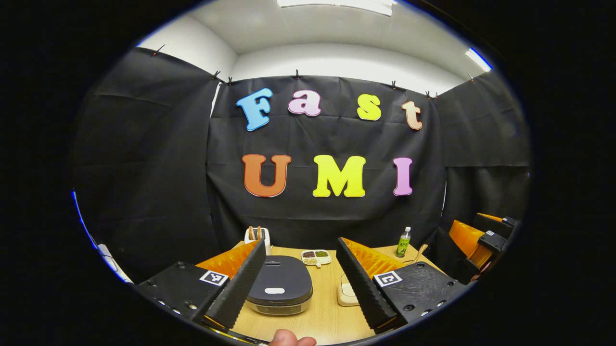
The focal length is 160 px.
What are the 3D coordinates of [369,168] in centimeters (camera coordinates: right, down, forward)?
(40.1, -4.6, 94.4)

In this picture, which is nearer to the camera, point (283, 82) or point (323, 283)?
point (323, 283)

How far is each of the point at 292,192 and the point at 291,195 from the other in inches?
0.97

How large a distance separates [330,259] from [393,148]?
0.896 metres

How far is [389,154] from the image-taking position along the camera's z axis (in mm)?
941

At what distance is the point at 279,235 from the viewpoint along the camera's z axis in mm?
905

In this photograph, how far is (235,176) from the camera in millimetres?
934

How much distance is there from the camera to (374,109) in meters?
0.944

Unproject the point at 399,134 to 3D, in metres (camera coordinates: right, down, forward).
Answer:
(0.655, -0.329, 0.927)

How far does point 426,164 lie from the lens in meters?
0.873

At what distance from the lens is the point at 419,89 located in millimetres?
974

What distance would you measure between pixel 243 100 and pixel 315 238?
4.011 ft

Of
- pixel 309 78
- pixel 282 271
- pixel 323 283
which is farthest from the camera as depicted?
pixel 309 78

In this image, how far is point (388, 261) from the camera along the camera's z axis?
0.086 m

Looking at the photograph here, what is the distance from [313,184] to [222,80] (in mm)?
1235

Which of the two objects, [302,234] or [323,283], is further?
[302,234]

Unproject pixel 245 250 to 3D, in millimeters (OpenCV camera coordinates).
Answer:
(-54, 74, 110)

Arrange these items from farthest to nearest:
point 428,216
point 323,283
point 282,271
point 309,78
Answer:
point 309,78 > point 428,216 > point 323,283 > point 282,271

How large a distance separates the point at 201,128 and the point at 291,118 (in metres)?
0.627

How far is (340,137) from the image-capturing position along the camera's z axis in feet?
3.119

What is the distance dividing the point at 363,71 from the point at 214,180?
5.111 feet

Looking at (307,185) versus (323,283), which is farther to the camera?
(307,185)

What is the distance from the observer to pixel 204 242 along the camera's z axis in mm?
774
